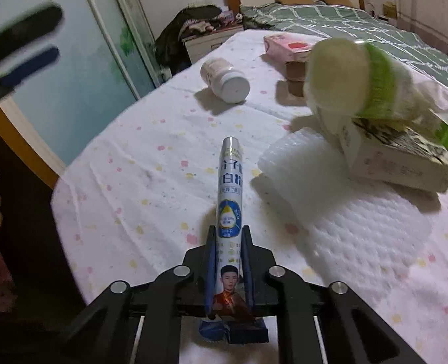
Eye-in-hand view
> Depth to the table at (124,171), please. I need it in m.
0.225 m
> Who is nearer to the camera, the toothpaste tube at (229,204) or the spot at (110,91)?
the toothpaste tube at (229,204)
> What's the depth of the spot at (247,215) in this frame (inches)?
6.2 in
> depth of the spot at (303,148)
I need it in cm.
16.0 cm
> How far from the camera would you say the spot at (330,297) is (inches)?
2.3 in
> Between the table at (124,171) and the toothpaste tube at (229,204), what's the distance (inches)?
6.8 in
